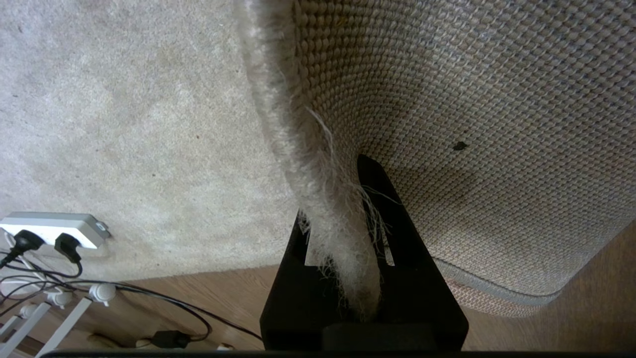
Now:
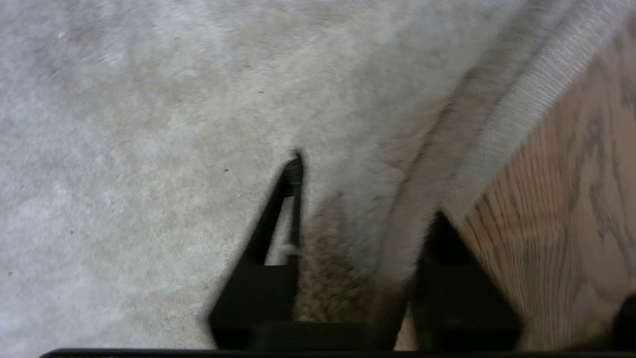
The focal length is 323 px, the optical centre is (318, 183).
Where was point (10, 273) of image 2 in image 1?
[153, 175]
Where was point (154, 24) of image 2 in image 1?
out of view
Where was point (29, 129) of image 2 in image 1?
[143, 19]
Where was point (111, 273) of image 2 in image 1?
[237, 180]
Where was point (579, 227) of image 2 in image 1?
out of view
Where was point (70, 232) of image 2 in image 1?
[197, 137]
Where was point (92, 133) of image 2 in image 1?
[206, 17]
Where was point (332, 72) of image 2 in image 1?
out of view
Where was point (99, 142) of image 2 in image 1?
[215, 30]
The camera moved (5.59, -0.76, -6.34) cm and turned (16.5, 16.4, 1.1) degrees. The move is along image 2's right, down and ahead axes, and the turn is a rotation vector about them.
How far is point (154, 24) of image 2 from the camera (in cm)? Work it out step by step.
Match in image 1: out of view, so can't triangulate
Depth ≈ 26.2 cm
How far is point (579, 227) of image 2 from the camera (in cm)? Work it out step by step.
Match in image 1: out of view, so can't triangulate
Depth ≈ 42.5 cm
